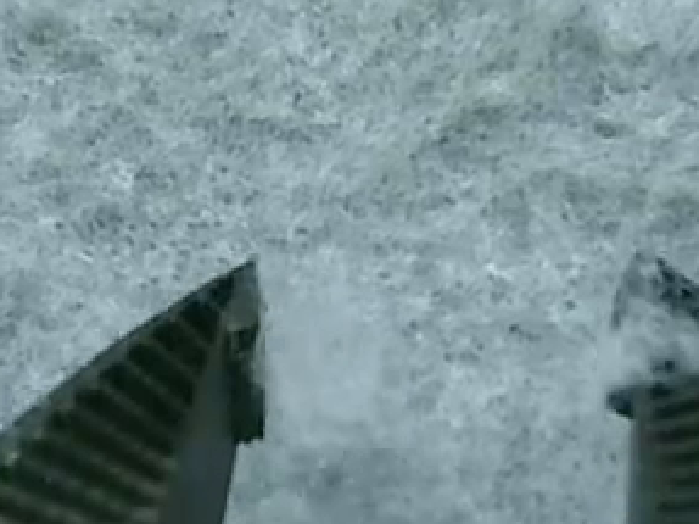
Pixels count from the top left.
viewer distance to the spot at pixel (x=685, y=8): 14cm
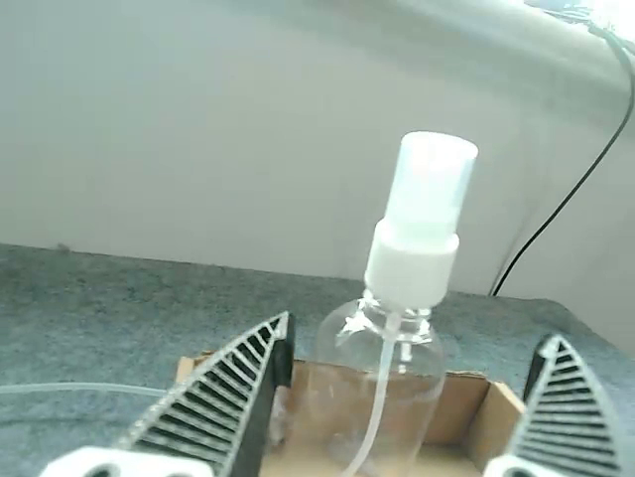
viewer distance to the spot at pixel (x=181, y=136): 35cm
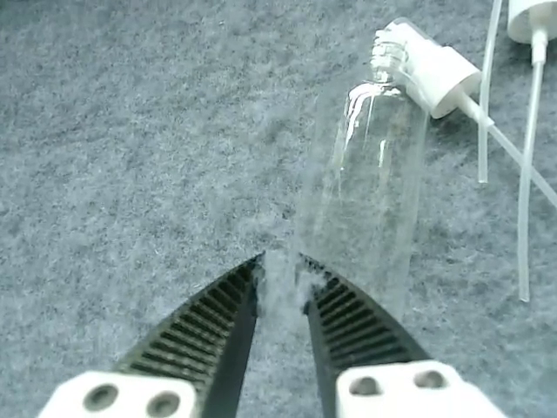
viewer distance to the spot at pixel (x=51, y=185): 21cm
